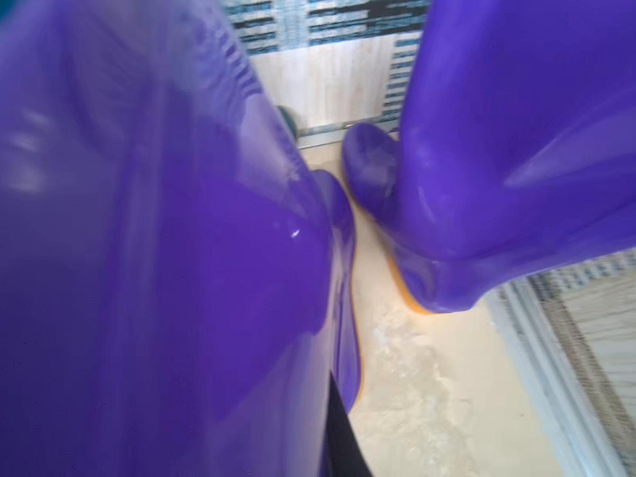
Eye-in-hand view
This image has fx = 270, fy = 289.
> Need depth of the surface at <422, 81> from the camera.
approximately 16.9 centimetres
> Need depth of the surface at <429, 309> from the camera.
approximately 26.2 centimetres
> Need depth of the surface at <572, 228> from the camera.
approximately 15.2 centimetres
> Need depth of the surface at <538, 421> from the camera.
approximately 25.5 centimetres
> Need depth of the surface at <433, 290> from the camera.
approximately 24.6 centimetres
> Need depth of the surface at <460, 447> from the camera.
approximately 24.9 centimetres
